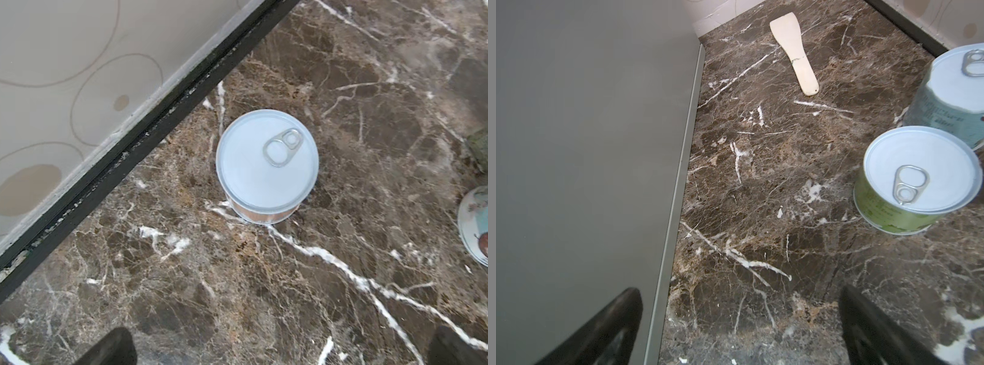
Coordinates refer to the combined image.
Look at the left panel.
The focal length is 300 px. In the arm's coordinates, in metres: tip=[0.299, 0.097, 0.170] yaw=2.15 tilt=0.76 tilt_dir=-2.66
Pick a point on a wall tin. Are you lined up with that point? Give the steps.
Wall tin: pixel (268, 161)
Where the gripper would land if lowered straight down: (258, 302)
Offset right in the image ≈ 0.003 m
Offset up in the image ≈ 0.096 m
Image right, in the arm's axes = (cos(yaw), sin(yaw)) = (cos(2.15), sin(2.15)) = (-0.547, 0.837)
Image up, in the arm's axes = (-sin(yaw), cos(yaw)) = (-0.837, -0.547)
Move = offset right × image right + offset up × image up = 0.003 × (-0.547, 0.837) + 0.096 × (-0.837, -0.547) = (-0.082, -0.050) m
Goal = tip + move = (0.299, 0.097) + (-0.082, -0.050) = (0.217, 0.047) m
Distance to move = √((-0.082)² + (-0.050)²) = 0.096 m
Lined up (within 0.02 m)? 0.096 ≥ 0.02, so no
